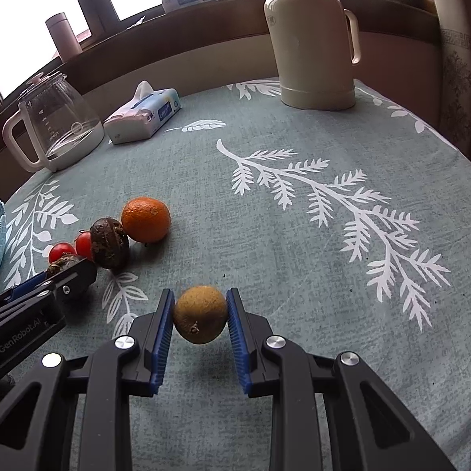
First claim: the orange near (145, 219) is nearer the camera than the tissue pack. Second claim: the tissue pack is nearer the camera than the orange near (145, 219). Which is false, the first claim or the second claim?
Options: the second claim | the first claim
the second claim

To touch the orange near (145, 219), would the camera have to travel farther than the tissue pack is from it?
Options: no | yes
no

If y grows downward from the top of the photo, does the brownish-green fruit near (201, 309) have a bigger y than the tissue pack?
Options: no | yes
yes

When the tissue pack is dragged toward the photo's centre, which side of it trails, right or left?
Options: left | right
left

